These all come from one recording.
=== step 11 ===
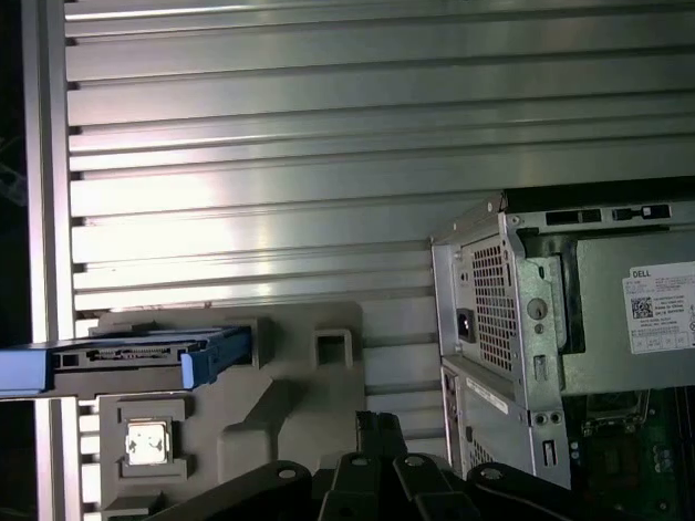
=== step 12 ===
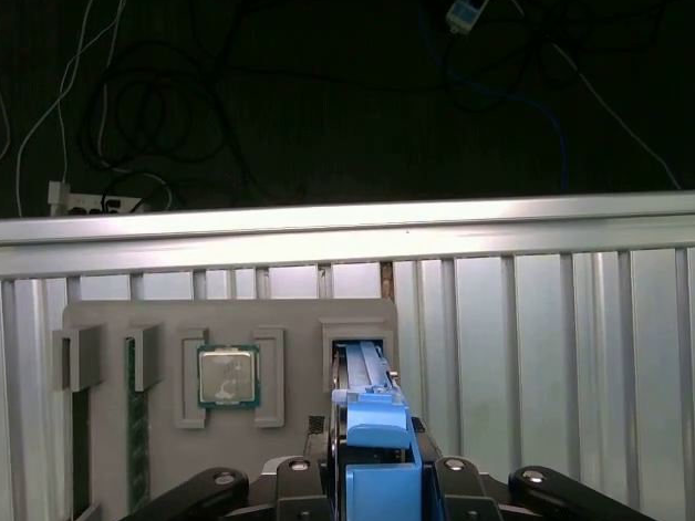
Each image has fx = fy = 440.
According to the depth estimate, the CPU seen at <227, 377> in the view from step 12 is 10.2 inches from the camera.
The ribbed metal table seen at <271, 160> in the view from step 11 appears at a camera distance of 14.8 inches.
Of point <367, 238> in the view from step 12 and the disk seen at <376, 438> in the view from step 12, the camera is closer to the disk seen at <376, 438> in the view from step 12.
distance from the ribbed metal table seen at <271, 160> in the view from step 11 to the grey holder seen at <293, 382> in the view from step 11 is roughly 7.4 inches
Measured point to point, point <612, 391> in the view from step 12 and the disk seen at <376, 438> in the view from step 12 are 9.4 inches apart.
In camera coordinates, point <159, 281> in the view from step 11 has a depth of 14.5 inches.
